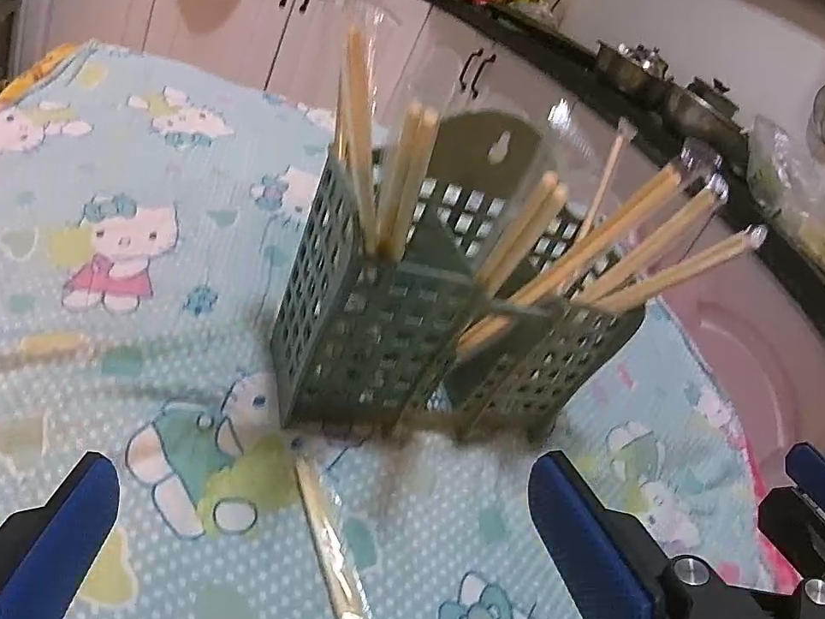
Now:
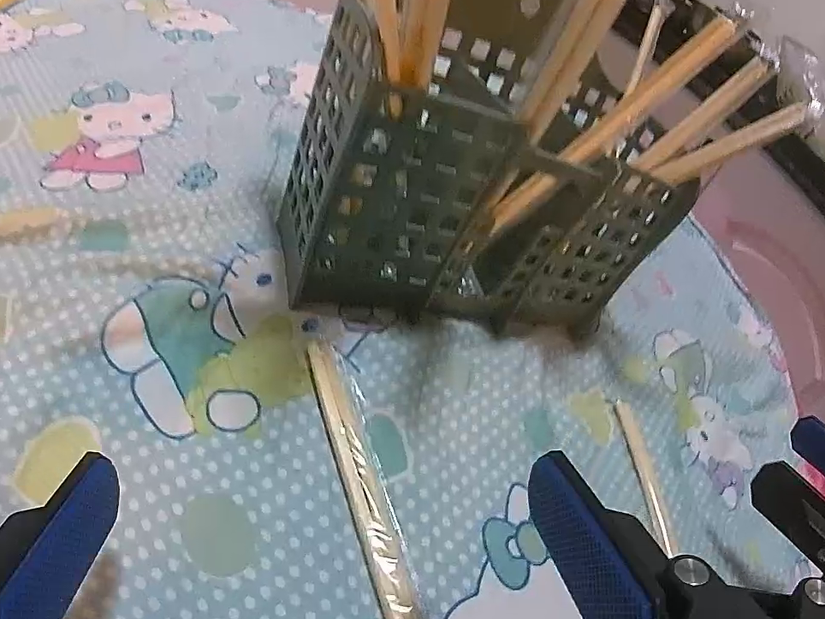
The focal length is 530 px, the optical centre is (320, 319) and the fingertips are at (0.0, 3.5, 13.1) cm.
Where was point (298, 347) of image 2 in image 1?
[288, 462]
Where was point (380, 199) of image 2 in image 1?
[358, 344]
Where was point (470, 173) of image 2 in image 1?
[434, 323]
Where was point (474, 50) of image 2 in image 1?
[446, 195]
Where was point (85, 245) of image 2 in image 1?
[106, 369]
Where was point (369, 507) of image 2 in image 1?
[344, 594]
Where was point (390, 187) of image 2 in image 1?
[367, 335]
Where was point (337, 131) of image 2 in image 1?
[323, 288]
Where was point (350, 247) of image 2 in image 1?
[333, 378]
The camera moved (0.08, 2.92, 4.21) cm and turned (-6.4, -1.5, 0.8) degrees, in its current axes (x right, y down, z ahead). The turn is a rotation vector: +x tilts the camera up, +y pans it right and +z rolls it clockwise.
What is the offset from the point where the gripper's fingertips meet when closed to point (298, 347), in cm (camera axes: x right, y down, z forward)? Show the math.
In image 1: (288, 462)
Lens distortion: too large to triangulate
Depth by eye: about 20.9 cm
Right of the camera = (x - centre x) * depth / focal length = (298 - 320) * 20.9 / 530 = -0.9 cm
Down from the camera = (y - centre y) * depth / focal length = (347 - 319) * 20.9 / 530 = 1.1 cm
From the fingertips = (right, down, depth) - fingertips = (-0.9, 1.1, 20.9) - (0.0, 3.5, 13.1) = (-0.9, -2.4, 7.8) cm
If I closed now, would that point be between the fingertips? no
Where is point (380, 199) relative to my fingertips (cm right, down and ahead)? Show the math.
In image 1: (358, 344)
Lens distortion: small
Corrected for the turn = (358, 344) rotated by (6.4, 1.5, -0.8) degrees = (372, 284)
Shift in y = 284 - 199 = 85 px
Pixels from centre = 284 - 319 = -35 px
Depth = (focal length * move down - pixels from centre * move ahead) / shift = (530 * 2.92 - (-35) * 4.21) / 85 = (1547.6 - (-147.35)) / 85 = 1694.95 / 85 = 19.9 cm
Right of the camera = (x - centre x) * depth / focal length = (380 - 320) * 19.9 / 530 = 2.3 cm
Down from the camera = (y - centre y) * depth / focal length = (199 - 319) * 19.9 / 530 = -4.5 cm
From the fingertips = (right, down, depth) - fingertips = (2.3, -4.5, 19.9) - (0.0, 3.5, 13.1) = (2.3, -8.0, 6.8) cm
If I closed now, would that point be between the fingertips? no
